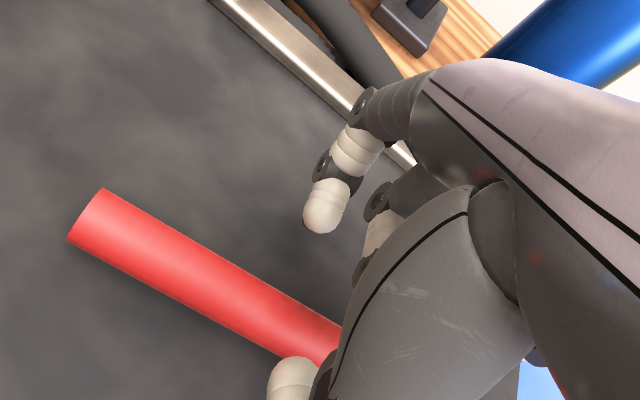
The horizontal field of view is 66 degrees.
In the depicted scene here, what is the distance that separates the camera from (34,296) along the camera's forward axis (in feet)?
0.485

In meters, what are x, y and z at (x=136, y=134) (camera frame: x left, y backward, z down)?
(0.072, -0.194, -0.026)

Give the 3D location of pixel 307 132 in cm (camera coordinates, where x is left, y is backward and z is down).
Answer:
(0.6, -25.0, -3.4)

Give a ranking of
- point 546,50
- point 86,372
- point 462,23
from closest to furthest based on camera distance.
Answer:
1. point 86,372
2. point 546,50
3. point 462,23

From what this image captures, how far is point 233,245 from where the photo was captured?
0.194 metres

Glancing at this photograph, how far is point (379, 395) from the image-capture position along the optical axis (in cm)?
8.5

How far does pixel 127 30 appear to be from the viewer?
0.217m

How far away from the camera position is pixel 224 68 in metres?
0.239

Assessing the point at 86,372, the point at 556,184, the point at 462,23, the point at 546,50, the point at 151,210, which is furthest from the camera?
the point at 462,23

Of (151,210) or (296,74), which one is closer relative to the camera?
(151,210)

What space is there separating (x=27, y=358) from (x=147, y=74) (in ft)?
0.402

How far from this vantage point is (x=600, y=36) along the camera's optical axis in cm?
28.7

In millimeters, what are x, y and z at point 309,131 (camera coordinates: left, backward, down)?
(5, -252, -35)

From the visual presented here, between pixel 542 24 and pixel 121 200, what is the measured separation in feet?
0.904

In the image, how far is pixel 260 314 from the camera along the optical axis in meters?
0.165

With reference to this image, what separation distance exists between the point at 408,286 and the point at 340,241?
0.148m

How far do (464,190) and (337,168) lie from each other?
0.093 meters

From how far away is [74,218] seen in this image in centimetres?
16.5

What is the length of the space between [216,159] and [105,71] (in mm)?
56

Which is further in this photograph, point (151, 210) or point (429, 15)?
point (429, 15)

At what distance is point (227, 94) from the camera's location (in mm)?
232

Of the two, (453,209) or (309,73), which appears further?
(309,73)

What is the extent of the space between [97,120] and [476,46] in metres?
0.367
